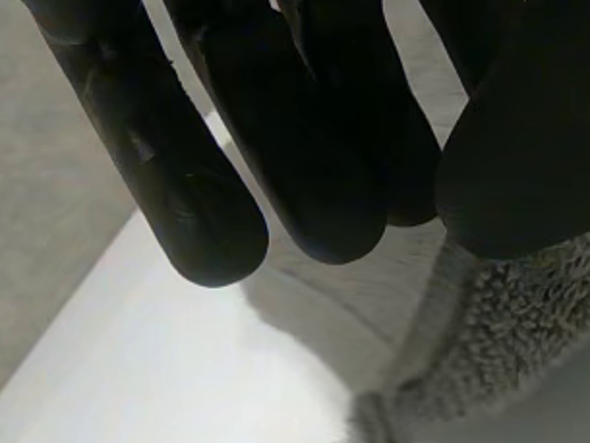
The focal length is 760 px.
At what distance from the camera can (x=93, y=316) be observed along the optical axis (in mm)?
530

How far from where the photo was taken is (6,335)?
2.031 ft

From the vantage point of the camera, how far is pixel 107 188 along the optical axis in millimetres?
625

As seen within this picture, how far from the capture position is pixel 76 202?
0.620m

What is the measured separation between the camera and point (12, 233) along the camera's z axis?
60.9 centimetres

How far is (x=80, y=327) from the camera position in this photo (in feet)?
1.774

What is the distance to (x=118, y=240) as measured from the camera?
2.003 ft

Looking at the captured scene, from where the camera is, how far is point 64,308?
2.042ft
